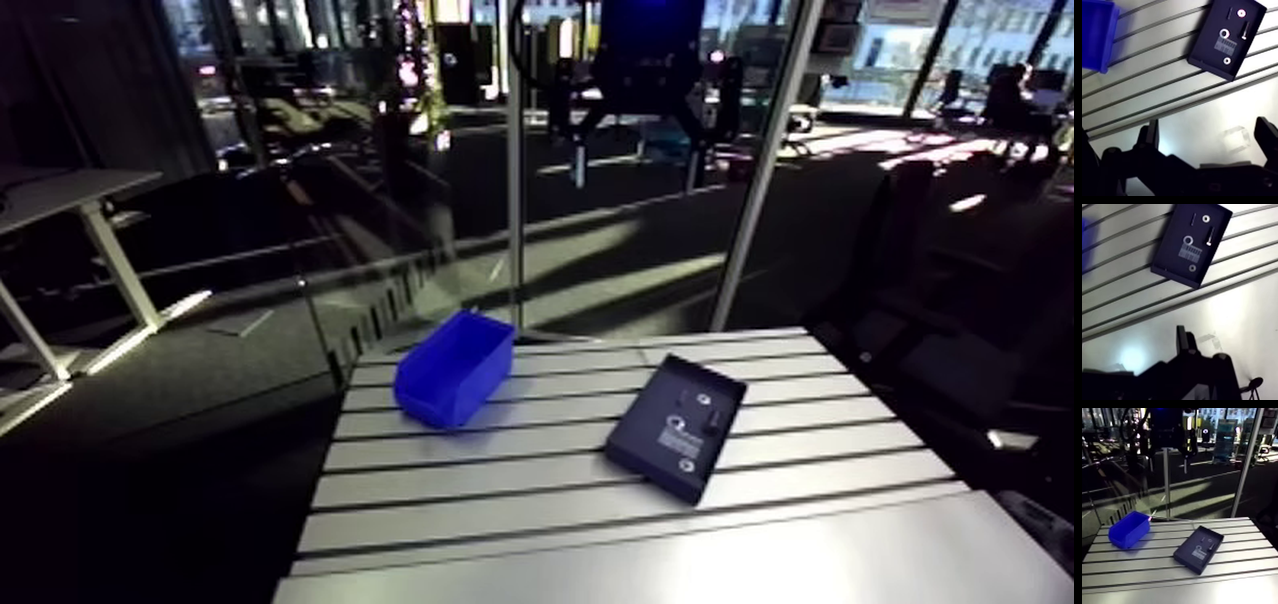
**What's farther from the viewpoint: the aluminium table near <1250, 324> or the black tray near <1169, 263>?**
aluminium table

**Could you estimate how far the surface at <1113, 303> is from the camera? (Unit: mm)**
508

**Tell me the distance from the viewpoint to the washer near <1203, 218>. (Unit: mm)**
442

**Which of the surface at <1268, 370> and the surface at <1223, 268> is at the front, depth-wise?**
surface at <1223, 268>

